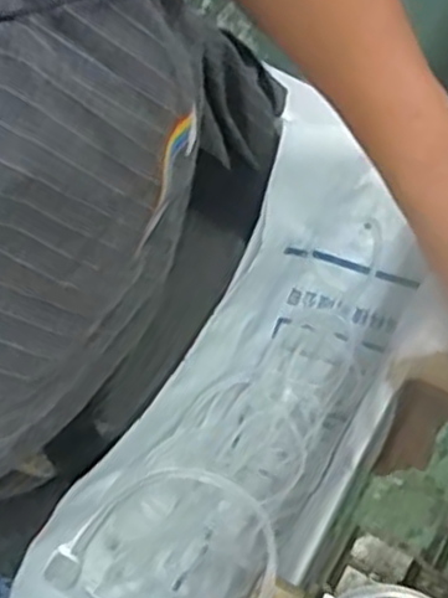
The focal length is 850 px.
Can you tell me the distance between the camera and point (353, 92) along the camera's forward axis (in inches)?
15.78

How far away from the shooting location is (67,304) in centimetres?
32.3

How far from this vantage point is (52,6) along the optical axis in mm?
271

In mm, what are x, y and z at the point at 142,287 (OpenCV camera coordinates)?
(-38, -6, 398)

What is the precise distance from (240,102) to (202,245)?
110mm

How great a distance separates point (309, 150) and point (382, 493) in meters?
0.263

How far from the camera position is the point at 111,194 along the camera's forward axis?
1.016 ft

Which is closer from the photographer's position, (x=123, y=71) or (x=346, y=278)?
(x=123, y=71)

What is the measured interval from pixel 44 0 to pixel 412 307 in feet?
0.891

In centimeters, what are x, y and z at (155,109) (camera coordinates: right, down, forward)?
(-2.6, -7.2, 32.1)

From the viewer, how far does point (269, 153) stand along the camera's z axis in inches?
22.45

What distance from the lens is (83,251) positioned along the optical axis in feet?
1.030

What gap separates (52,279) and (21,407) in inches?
2.26

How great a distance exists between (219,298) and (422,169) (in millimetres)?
189

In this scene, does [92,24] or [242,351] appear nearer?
[92,24]

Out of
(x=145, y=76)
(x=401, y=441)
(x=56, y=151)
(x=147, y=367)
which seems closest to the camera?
(x=56, y=151)

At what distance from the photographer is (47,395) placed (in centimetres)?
34.9

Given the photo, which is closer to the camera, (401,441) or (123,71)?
(123,71)

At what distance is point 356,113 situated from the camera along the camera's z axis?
41.0 cm

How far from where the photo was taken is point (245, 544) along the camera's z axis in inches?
22.46

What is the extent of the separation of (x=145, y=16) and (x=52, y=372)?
0.461 ft

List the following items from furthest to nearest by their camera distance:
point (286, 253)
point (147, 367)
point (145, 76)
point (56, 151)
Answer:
point (286, 253) > point (147, 367) > point (145, 76) > point (56, 151)

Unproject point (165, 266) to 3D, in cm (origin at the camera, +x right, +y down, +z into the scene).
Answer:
(-2.9, -1.7, 43.2)
